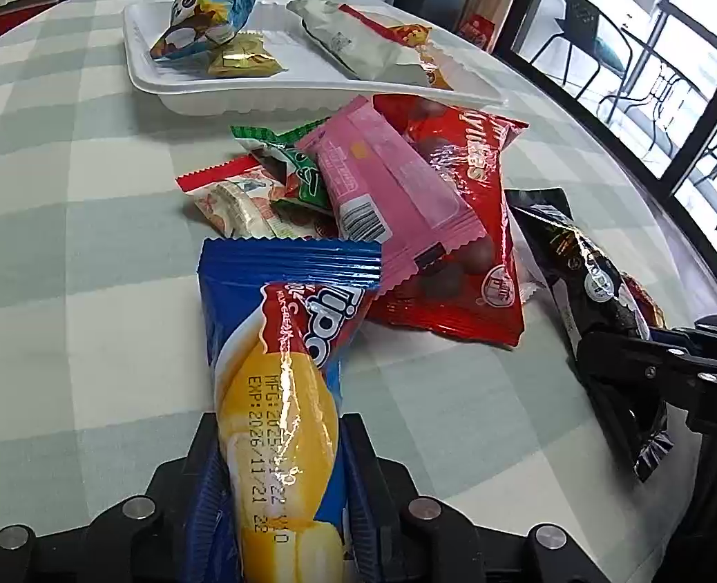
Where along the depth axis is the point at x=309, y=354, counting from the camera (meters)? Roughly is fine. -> ~0.11m
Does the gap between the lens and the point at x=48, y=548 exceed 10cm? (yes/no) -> no
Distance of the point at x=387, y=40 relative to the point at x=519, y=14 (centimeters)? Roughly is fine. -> ~293cm
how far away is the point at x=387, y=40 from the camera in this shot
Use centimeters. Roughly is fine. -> ~31cm
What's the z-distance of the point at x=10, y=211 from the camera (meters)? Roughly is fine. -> ~0.16m
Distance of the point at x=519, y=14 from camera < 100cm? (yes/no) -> no
